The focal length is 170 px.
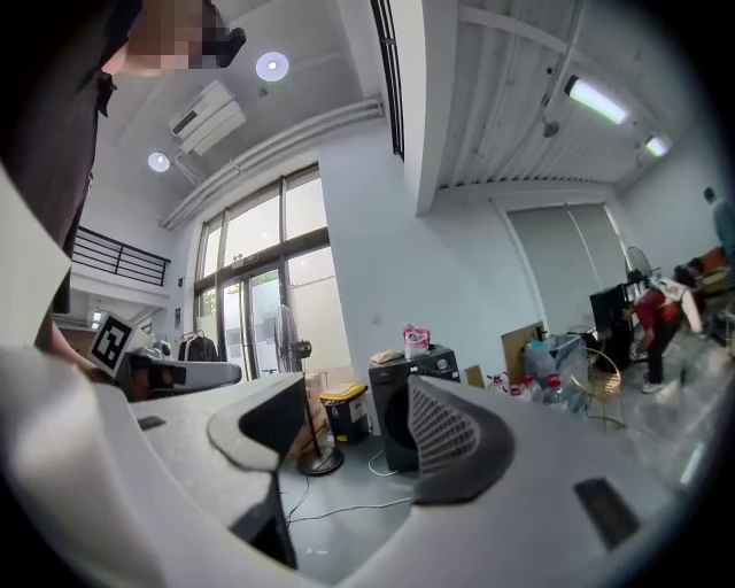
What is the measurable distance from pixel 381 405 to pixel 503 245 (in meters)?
2.28

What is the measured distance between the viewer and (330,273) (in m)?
2.50

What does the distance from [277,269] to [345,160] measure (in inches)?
84.96

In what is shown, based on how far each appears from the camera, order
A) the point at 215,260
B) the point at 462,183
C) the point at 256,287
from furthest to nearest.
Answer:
the point at 215,260 > the point at 256,287 > the point at 462,183

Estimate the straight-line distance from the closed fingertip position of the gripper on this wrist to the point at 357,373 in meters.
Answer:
1.94

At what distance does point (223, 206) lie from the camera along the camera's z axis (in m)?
3.27

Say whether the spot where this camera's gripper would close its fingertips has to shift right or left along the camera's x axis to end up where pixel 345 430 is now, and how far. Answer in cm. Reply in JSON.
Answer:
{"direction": "left", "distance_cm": 13.8}

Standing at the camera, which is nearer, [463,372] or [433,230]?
[463,372]

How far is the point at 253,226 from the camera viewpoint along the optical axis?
3037 millimetres

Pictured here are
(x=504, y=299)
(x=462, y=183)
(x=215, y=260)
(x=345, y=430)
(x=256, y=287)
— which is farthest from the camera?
(x=215, y=260)

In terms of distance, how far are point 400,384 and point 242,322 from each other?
2770 mm

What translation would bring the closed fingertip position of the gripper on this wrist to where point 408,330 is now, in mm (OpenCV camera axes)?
(371, 219, 1163)

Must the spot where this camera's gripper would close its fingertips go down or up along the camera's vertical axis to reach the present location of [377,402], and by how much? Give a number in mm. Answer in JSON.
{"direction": "down", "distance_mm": 686}

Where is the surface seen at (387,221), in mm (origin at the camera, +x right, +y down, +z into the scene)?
(354, -938, 2115)

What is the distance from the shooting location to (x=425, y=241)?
1975 millimetres

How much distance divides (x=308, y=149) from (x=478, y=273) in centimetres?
361.1

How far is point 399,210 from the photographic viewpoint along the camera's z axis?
211.3 cm

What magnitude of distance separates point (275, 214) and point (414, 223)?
8.381ft

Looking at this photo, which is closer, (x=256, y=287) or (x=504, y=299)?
(x=504, y=299)

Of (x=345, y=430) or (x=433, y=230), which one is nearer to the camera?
(x=345, y=430)

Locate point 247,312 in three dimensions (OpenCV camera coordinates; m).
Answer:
(-1.915, 0.320, 2.661)

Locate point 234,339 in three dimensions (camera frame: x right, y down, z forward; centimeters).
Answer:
(-220.6, 79.8, 263.7)

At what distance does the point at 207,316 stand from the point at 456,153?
4.85 meters

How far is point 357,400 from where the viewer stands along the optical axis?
61.76 inches

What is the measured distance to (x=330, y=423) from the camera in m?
1.54

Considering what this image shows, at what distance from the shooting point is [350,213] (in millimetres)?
2246

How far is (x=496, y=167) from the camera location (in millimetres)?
1560
